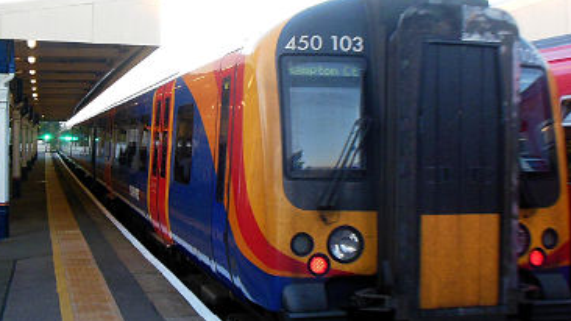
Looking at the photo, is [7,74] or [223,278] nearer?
[223,278]

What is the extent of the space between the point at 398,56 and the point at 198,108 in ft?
9.85

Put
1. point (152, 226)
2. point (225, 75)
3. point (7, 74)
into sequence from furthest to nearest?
point (7, 74) → point (152, 226) → point (225, 75)

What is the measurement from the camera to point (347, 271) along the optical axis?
440 cm

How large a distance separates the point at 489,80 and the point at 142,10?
28.0ft

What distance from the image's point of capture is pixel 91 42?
11.7m

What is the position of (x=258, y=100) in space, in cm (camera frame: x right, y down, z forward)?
(-19, -41, 467)

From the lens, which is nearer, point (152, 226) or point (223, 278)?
point (223, 278)

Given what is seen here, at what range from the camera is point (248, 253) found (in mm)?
4753

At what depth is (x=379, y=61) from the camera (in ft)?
14.8

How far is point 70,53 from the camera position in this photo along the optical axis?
47.3 feet

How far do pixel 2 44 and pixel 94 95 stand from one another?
49.3ft

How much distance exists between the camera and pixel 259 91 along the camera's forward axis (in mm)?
4639

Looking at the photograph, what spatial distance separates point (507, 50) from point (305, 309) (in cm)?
210

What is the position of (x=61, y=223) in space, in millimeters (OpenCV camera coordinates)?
(-4663, 1312, 14221)

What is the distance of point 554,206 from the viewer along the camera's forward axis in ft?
15.6

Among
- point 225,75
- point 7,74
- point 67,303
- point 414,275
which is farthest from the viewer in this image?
point 7,74

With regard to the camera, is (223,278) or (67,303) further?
(67,303)

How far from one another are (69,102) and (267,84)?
96.0ft

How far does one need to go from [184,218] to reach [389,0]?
11.9 ft

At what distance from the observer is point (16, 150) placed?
69.0 feet

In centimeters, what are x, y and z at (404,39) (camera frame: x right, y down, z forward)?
(75, -76, 424)

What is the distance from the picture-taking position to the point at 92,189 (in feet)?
83.3
